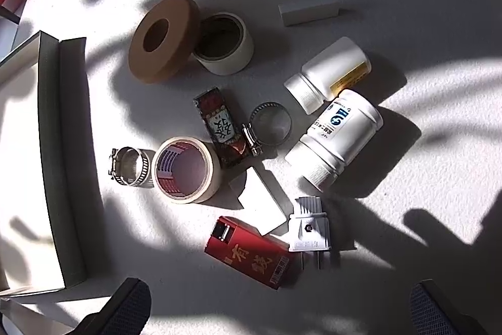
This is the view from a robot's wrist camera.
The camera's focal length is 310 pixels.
The red pack at pixel (254, 255) has a width of 3.3 centimetres.
A ruler laid along the red pack at pixel (254, 255) would read about 6.5 centimetres.
The estimated depth of the red pack at pixel (254, 255) from the camera is 23.6 centimetres.
Measured in 3D, the distance from the white eraser block at pixel (321, 7) to the red pack at pixel (254, 255) is 20.8 centimetres.
